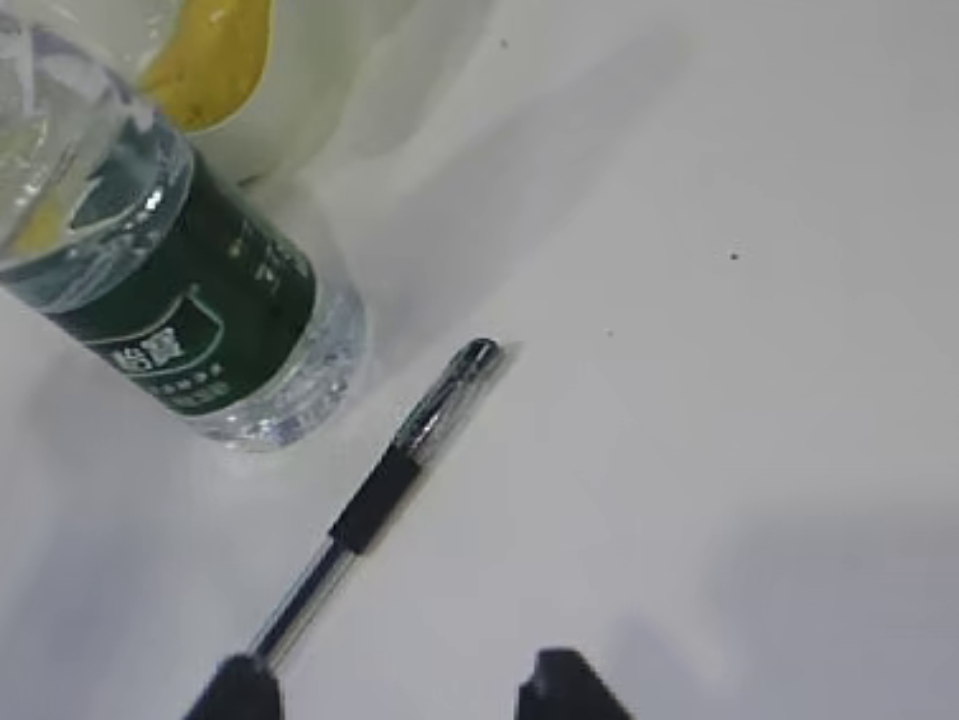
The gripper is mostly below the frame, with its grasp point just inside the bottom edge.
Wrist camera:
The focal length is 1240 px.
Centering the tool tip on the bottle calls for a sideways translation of 62 millimetres left.
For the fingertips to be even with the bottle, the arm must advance 201 millimetres.
